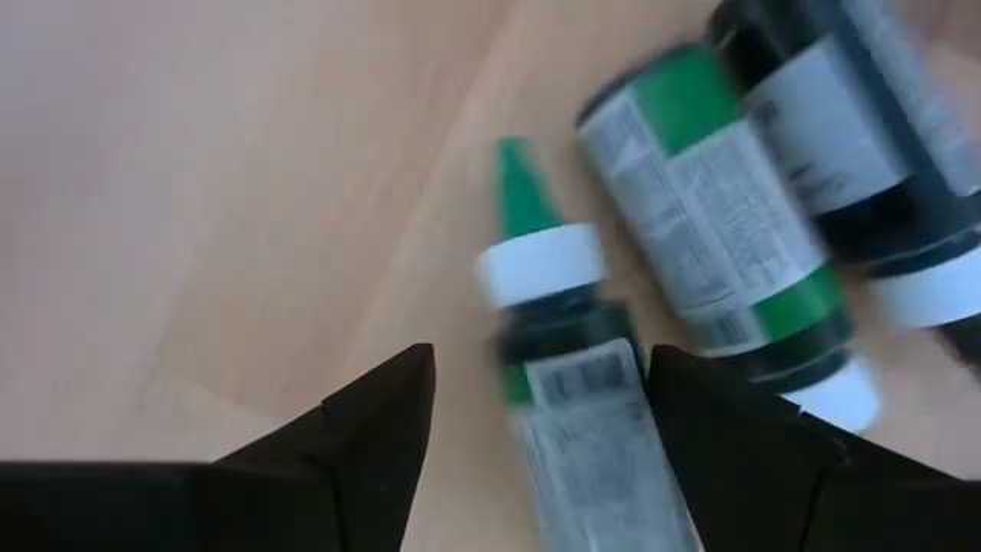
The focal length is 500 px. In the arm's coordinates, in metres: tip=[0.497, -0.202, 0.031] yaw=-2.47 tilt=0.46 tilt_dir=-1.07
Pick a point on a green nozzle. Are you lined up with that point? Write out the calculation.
Green nozzle: pixel (529, 215)
Spot straight below the gripper: (540, 368)
Offset right in the image ≈ -0.001 m
Offset up in the image ≈ 0.035 m
Image right, in the arm's axes = (cos(yaw), sin(yaw)) = (cos(-2.47), sin(-2.47)) = (-0.783, -0.622)
Image up, in the arm's axes = (-sin(yaw), cos(yaw)) = (0.622, -0.783)
Move = offset right · image right + offset up · image up = -0.001 · (-0.783, -0.622) + 0.035 · (0.622, -0.783) = (0.023, -0.027) m
New position = tip + move = (0.497, -0.202) + (0.023, -0.027) = (0.520, -0.229) m
Distance to move = √(0.023² + (-0.027)²) = 0.035 m
Lined up (within 0.02 m)? 0.035 ≥ 0.02, so no
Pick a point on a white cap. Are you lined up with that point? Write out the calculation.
White cap: pixel (543, 262)
Spot straight below the gripper: (540, 368)
Offset right in the image ≈ 0.002 m
Offset up in the image ≈ 0.023 m
Image right, in the arm's axes = (cos(yaw), sin(yaw)) = (cos(-2.47), sin(-2.47)) = (-0.783, -0.622)
Image up, in the arm's axes = (-sin(yaw), cos(yaw)) = (0.622, -0.783)
Move = offset right · image right + offset up · image up = 0.002 · (-0.783, -0.622) + 0.023 · (0.622, -0.783) = (0.013, -0.019) m
New position = tip + move = (0.497, -0.202) + (0.013, -0.019) = (0.510, -0.221) m
Distance to move = √(0.013² + (-0.019)²) = 0.023 m
Lined up (within 0.02 m)? 0.023 ≥ 0.02, so no
